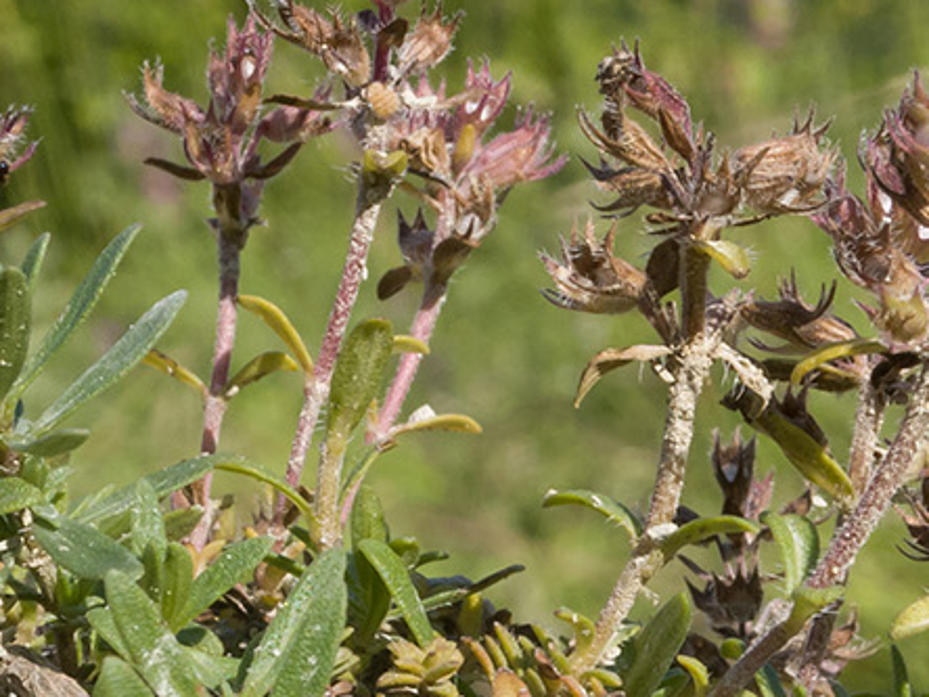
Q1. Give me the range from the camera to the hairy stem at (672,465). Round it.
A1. 23 centimetres

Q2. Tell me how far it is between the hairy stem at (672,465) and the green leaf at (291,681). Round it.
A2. 3 centimetres

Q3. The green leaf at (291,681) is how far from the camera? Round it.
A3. 21 centimetres

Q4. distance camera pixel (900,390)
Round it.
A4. 22 centimetres

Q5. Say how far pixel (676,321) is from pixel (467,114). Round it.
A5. 2 centimetres

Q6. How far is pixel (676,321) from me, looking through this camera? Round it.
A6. 22 centimetres

